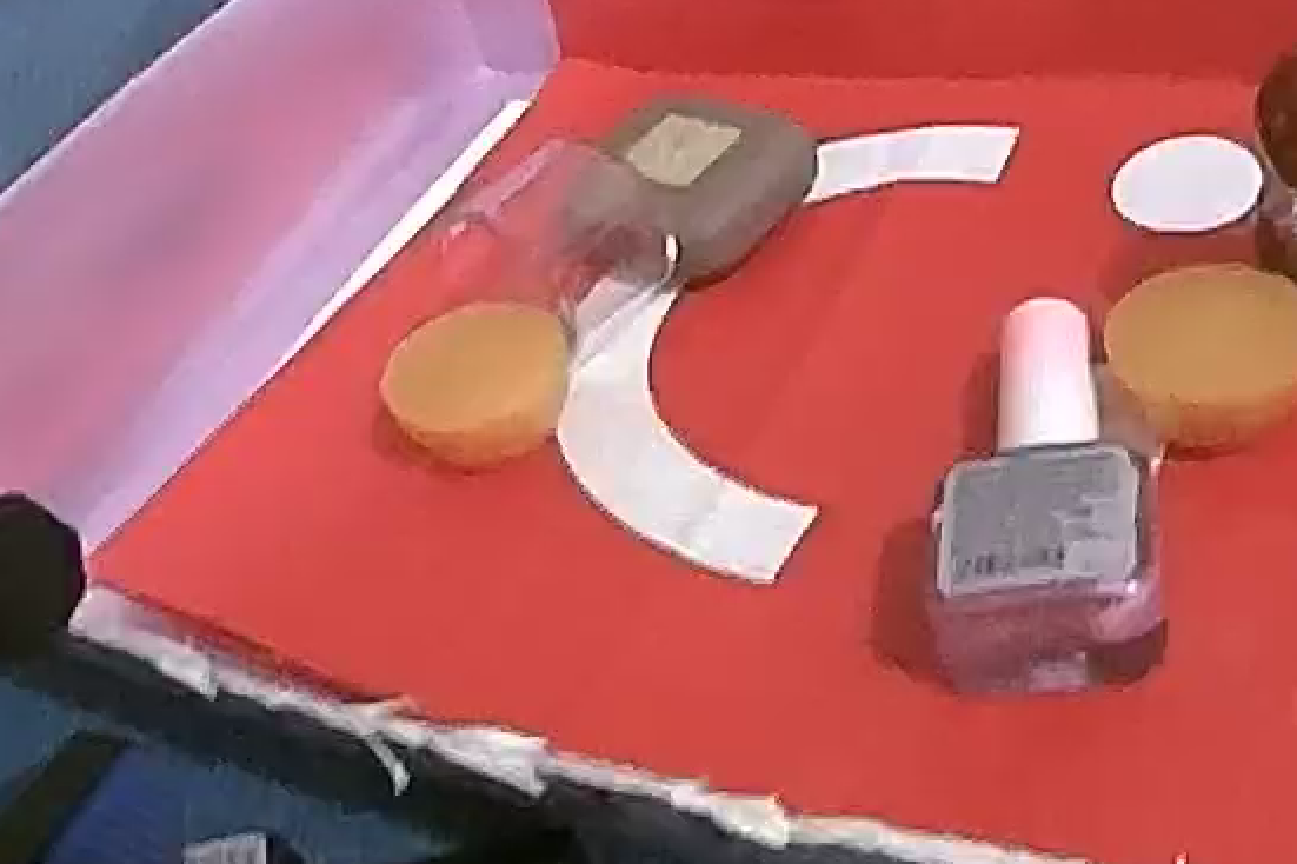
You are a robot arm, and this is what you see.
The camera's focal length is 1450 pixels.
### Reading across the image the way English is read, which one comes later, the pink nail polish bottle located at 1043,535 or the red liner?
The red liner.

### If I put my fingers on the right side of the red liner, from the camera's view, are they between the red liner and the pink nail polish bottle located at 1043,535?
No.

